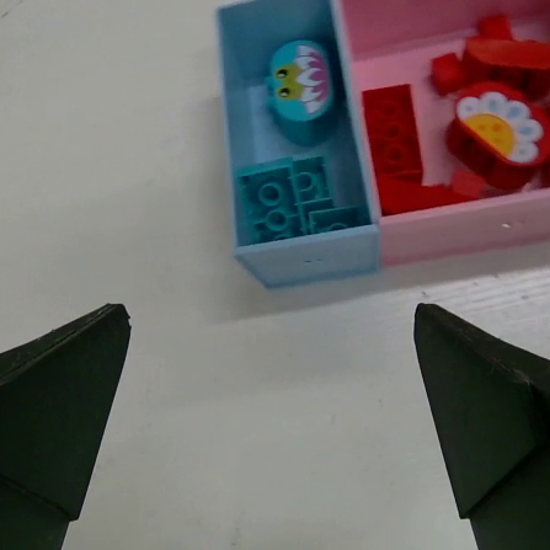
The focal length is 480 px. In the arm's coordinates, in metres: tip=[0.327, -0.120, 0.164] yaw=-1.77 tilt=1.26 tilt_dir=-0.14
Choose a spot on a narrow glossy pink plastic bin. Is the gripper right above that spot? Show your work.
Narrow glossy pink plastic bin: at (412, 11)
Spot straight below the gripper: (325, 377)
Offset right in the image ~ 0.072 m
Offset up in the image ~ 0.227 m
Image right, in the arm's axes = (cos(yaw), sin(yaw)) = (cos(-1.77), sin(-1.77)) = (-0.198, -0.980)
Image up, in the arm's axes = (-sin(yaw), cos(yaw)) = (0.980, -0.198)
Move = offset right * image right + offset up * image up = 0.072 * (-0.198, -0.980) + 0.227 * (0.980, -0.198) = (0.208, -0.116) m
New position = tip + move = (0.327, -0.120) + (0.208, -0.116) = (0.535, -0.236) m
Distance to move = sqrt(0.208**2 + (-0.116)**2) = 0.238 m
Lined up (within 0.02 m)? 0.238 >= 0.02, so no
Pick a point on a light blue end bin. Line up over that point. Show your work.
Light blue end bin: at (254, 27)
Spot straight below the gripper: (325, 377)
Offset right in the image ~ -0.029 m
Offset up in the image ~ 0.210 m
Image right, in the arm's axes = (cos(yaw), sin(yaw)) = (cos(-1.77), sin(-1.77)) = (-0.198, -0.980)
Image up, in the arm's axes = (-sin(yaw), cos(yaw)) = (0.980, -0.198)
Move = offset right * image right + offset up * image up = -0.029 * (-0.198, -0.980) + 0.210 * (0.980, -0.198) = (0.212, -0.013) m
New position = tip + move = (0.327, -0.120) + (0.212, -0.013) = (0.539, -0.133) m
Distance to move = sqrt(0.212**2 + (-0.013)**2) = 0.212 m
Lined up already (within 0.02 m)? 0.212 >= 0.02, so no
